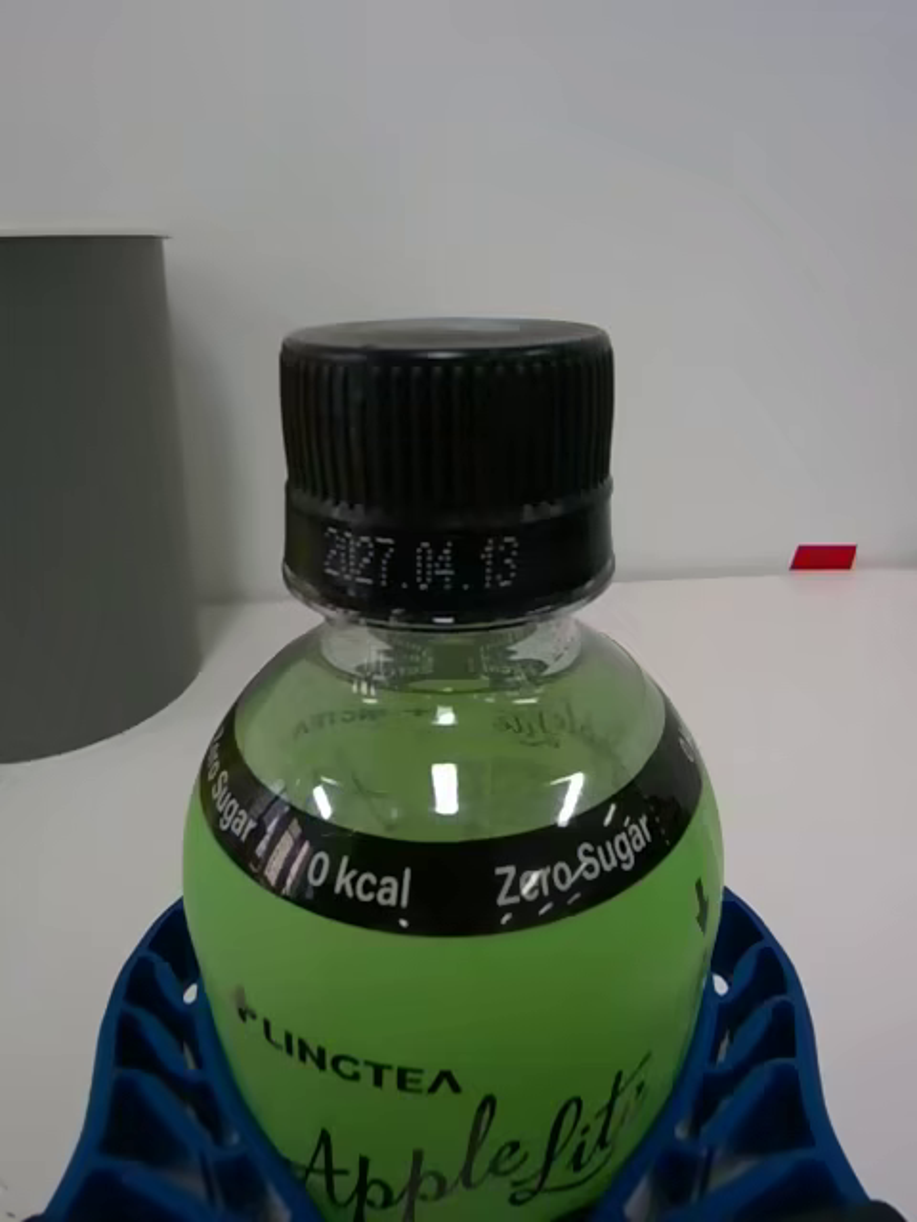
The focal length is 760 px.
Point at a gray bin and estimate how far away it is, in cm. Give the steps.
Location: (96, 596)
Opposite edges: (99, 235), (99, 737)
Apparent span = 737 - 235 = 502 px
Physical span: about 22.3 cm
Distance = focal length * physical span / apparent span = 760 * 22.3 / 502 = 33.8 cm
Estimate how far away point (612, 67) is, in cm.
38.8
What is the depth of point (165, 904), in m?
0.273
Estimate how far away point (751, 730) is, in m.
0.356
